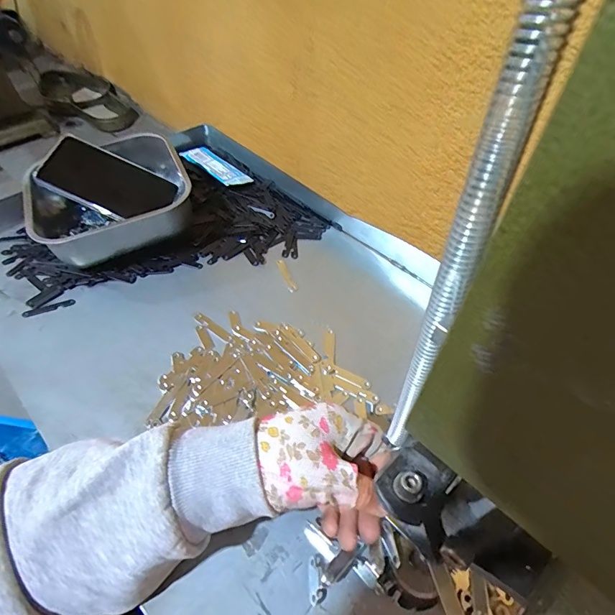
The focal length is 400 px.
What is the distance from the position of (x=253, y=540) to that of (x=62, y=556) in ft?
0.409

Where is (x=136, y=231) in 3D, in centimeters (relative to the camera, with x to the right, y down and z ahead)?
(-19.2, -8.5, 45.1)

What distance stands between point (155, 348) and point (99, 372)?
5.8 cm

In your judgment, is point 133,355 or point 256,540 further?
point 133,355

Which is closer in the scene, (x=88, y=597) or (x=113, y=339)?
(x=88, y=597)

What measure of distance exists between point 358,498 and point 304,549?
3.13 inches

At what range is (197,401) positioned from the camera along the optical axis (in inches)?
14.42

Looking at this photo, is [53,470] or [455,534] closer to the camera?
[455,534]

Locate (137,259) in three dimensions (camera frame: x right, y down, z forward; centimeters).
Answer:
(-20.2, -5.7, 47.9)

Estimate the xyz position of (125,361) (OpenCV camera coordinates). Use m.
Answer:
(-0.181, 0.054, 0.401)

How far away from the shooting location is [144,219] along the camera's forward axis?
444 mm

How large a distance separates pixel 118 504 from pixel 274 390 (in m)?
0.164

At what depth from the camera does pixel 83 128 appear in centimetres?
234.2

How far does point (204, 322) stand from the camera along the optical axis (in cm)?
42.9

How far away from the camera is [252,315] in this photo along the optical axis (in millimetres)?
446

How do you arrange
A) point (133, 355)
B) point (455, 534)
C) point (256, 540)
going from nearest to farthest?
1. point (455, 534)
2. point (256, 540)
3. point (133, 355)

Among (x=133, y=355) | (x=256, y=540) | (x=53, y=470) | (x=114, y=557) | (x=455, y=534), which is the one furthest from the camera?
(x=133, y=355)

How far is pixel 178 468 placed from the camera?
0.817ft

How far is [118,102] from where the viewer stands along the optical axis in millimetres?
2439

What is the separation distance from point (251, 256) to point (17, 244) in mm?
294

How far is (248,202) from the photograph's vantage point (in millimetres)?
552

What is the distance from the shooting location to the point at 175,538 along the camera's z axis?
0.239 m

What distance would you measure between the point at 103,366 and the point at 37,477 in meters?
0.153
